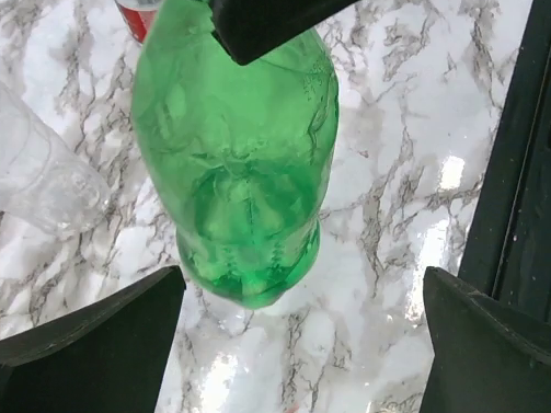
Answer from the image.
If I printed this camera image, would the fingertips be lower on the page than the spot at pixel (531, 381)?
No.
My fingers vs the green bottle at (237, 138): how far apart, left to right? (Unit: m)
Left 0.015 m.
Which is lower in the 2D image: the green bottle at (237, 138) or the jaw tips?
The jaw tips.
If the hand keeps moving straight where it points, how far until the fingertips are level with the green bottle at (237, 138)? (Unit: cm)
0.9 cm.
